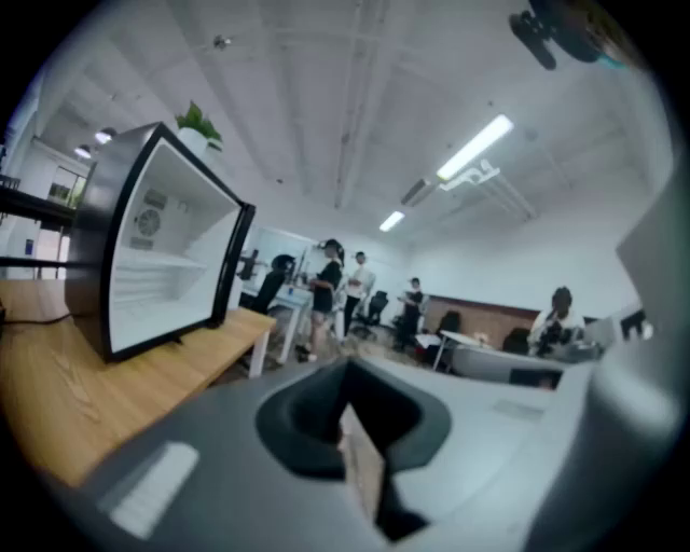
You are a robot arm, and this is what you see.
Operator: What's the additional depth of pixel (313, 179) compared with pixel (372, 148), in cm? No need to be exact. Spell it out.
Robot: one hundred forty-six centimetres
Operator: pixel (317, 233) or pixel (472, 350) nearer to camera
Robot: pixel (472, 350)
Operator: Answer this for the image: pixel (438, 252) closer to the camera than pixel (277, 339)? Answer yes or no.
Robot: no
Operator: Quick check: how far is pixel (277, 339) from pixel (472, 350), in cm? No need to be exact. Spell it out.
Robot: two hundred thirty-six centimetres
